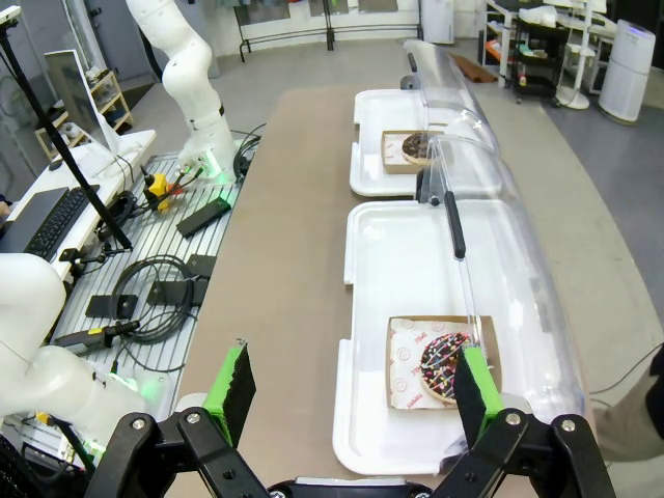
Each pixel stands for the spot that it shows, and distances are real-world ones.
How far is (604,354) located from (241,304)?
150.0 centimetres

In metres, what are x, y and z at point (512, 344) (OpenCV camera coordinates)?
(0.253, 0.124, 0.479)

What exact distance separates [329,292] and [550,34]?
3091mm

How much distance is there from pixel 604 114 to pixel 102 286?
364.8 cm

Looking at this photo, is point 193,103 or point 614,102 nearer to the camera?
point 193,103

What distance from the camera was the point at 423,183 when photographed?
2.078 feet

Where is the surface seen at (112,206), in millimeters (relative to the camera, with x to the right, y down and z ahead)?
(-664, -151, 995)

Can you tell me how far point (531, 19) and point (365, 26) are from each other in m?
2.098

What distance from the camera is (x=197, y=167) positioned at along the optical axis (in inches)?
40.88

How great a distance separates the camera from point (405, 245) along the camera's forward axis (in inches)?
24.65

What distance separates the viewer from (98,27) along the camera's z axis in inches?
132.67

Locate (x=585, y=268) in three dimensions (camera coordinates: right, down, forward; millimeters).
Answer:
(1241, 54, 1555)

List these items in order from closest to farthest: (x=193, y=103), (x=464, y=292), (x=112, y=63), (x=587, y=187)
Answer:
1. (x=464, y=292)
2. (x=193, y=103)
3. (x=587, y=187)
4. (x=112, y=63)

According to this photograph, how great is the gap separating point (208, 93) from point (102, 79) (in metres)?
2.697

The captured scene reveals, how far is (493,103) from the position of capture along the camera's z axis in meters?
2.662

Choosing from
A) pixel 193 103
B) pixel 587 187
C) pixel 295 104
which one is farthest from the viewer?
pixel 587 187

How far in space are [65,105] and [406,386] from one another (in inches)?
57.14

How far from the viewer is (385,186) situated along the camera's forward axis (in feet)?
2.379

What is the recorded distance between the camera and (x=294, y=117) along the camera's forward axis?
0.989 metres

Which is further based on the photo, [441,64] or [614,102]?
[614,102]

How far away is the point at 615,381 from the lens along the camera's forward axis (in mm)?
1175

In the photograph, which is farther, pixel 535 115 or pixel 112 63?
pixel 112 63

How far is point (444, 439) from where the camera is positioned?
40.6 centimetres
